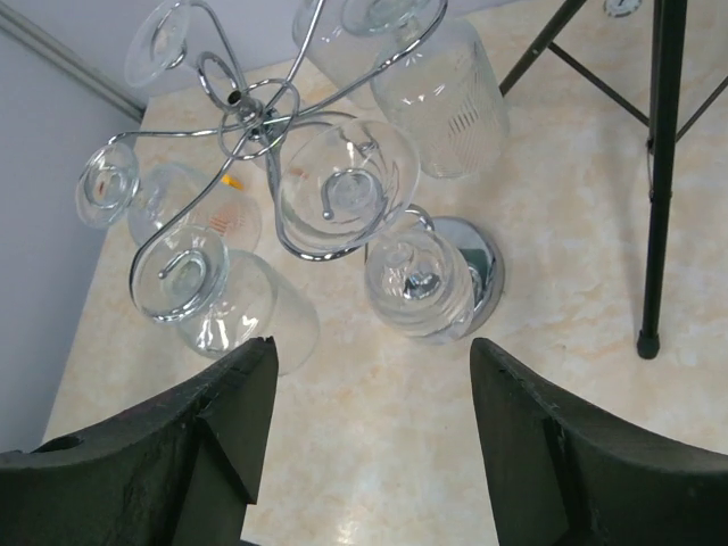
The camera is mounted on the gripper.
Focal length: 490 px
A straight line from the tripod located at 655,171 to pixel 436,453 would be 330 millimetres long.
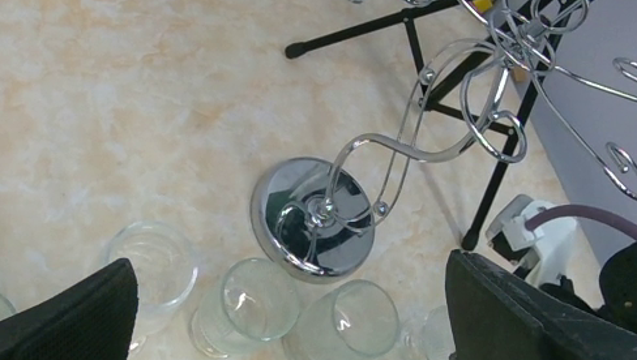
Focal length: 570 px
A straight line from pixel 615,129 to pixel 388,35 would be 374 millimetres long.
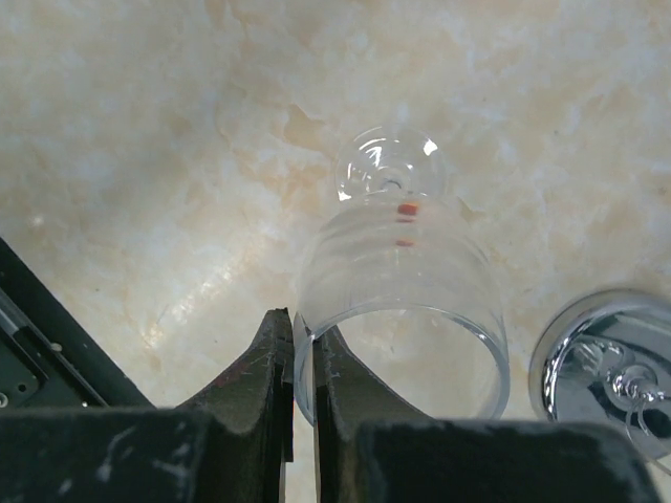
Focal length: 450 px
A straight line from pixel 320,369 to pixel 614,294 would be 365 millimetres long.
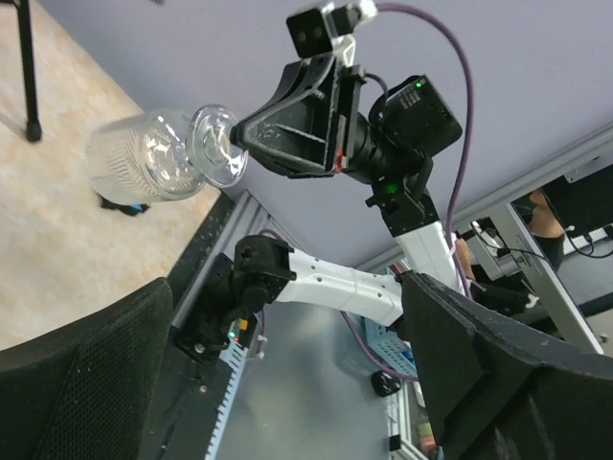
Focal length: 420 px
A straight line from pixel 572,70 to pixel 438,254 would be 438 millimetres long.
